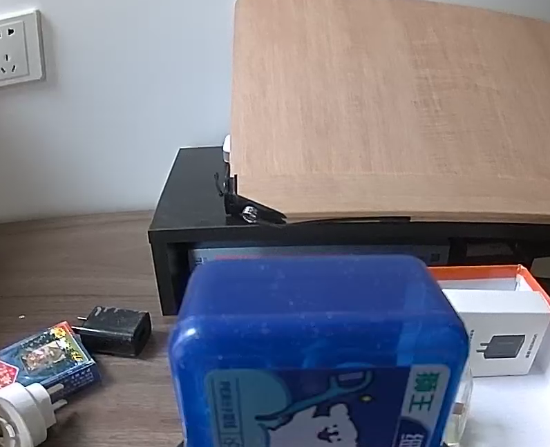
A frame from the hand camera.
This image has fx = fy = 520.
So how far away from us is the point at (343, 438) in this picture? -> 10 cm
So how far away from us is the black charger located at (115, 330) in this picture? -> 36 cm
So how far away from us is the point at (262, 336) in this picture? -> 9 cm
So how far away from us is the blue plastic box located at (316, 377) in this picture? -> 9 cm
